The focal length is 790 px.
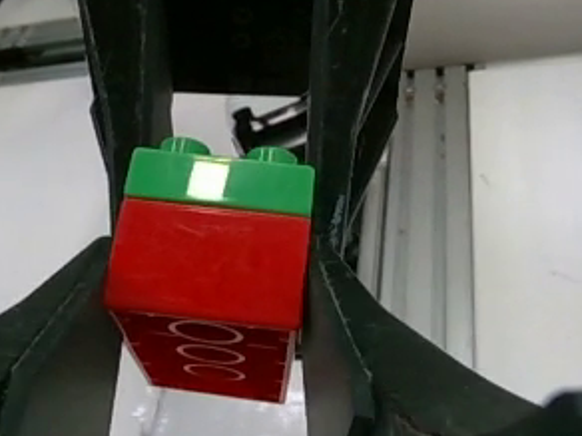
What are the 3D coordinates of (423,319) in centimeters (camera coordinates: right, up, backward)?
(9.3, -7.1, -57.0)

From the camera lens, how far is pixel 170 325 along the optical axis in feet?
0.434

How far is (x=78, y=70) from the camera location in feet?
3.086

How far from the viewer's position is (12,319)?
0.325 feet

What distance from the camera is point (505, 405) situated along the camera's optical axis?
7.6cm

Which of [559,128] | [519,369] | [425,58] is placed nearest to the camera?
[519,369]

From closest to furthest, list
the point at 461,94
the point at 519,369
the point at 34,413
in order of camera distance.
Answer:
the point at 34,413, the point at 519,369, the point at 461,94

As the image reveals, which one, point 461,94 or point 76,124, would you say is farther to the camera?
point 76,124

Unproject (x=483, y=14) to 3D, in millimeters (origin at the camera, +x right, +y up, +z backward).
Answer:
(192, 204, -781)

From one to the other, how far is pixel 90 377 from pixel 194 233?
3.0cm

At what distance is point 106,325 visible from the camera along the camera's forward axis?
127mm

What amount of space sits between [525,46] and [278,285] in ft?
2.406

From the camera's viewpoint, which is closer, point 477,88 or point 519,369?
point 519,369

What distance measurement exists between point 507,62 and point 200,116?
0.315 m

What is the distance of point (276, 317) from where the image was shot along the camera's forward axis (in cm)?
12.8

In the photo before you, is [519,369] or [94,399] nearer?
[94,399]

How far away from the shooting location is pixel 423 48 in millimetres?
817

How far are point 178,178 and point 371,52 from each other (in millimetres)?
52

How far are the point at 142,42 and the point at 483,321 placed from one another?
44.1cm

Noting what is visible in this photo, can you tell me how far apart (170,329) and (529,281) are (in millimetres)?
476

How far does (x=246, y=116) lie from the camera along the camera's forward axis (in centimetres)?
50.9

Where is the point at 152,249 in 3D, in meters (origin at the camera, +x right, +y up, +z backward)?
(-0.023, -0.005, -0.131)

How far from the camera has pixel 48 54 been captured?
1031mm
